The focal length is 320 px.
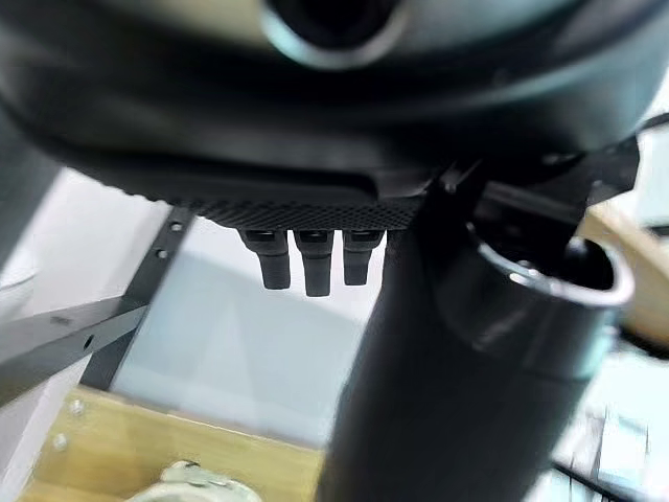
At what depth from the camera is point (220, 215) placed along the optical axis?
0.265 feet

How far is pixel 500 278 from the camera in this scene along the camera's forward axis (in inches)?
1.94

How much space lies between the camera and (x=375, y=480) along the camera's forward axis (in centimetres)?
6.6

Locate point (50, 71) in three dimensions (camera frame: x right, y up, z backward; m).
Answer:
(-0.039, 0.025, -0.041)

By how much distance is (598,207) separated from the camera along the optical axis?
0.701ft

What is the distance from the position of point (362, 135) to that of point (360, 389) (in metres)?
0.052

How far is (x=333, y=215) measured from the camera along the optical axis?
84mm

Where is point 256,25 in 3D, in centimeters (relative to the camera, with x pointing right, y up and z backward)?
(-1.2, 3.0, -4.0)

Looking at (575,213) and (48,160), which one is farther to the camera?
(48,160)

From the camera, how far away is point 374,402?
65mm

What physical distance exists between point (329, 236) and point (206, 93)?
93 millimetres

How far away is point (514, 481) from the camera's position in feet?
0.196

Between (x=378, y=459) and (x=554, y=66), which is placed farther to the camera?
(x=378, y=459)

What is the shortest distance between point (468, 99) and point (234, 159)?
0.127 feet

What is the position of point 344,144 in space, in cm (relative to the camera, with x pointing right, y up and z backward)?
(-0.1, 1.9, -5.2)

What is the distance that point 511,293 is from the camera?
0.049 metres

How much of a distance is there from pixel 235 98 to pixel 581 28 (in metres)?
0.046

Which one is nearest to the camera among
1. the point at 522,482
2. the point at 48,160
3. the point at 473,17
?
the point at 473,17

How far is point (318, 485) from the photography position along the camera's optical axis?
0.279 ft

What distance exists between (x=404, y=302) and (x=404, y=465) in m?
0.033

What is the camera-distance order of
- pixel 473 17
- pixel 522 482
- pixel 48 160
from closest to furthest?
pixel 473 17, pixel 522 482, pixel 48 160

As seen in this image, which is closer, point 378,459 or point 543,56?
point 543,56
